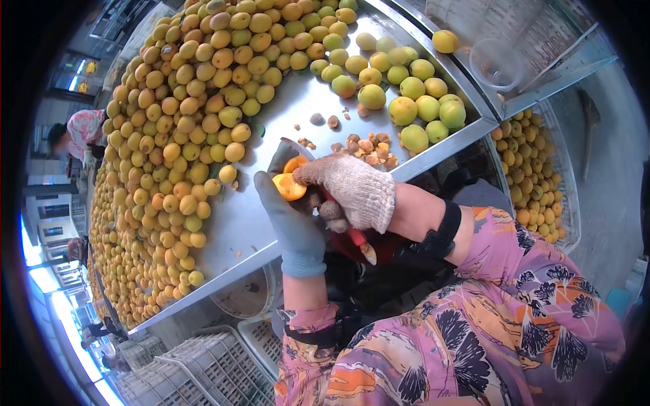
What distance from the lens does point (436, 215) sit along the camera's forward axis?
20.1 cm

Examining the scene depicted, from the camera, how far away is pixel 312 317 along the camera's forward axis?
9.80 inches

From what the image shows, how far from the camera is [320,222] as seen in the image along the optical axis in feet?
0.923

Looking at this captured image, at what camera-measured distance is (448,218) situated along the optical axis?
7.97 inches

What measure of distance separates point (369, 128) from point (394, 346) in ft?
1.125

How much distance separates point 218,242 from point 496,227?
51.9 cm

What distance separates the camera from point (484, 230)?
0.191m

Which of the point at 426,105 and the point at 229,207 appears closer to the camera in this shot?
the point at 426,105

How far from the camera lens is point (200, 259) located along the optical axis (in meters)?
0.444

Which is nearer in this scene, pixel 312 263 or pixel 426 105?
pixel 312 263

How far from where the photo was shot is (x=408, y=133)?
0.984ft

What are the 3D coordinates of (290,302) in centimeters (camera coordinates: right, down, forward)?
(-6.8, 12.7, 25.9)

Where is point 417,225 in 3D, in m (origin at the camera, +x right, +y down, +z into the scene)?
(0.082, 0.017, 0.210)

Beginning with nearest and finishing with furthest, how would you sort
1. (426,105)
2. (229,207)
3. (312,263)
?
(312,263), (426,105), (229,207)

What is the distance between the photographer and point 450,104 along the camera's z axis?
0.820 ft

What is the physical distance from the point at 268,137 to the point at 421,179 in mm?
472

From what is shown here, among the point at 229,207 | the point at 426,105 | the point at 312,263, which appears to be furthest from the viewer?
the point at 229,207

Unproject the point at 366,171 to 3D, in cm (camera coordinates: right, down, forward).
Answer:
(2.6, -3.9, 20.8)

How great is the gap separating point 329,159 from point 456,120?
0.694 feet

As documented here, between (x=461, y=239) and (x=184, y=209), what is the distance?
1.626 ft

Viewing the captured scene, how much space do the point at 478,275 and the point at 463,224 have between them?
7.8cm

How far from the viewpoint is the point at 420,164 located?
27.8 cm

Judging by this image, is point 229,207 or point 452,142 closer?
point 452,142
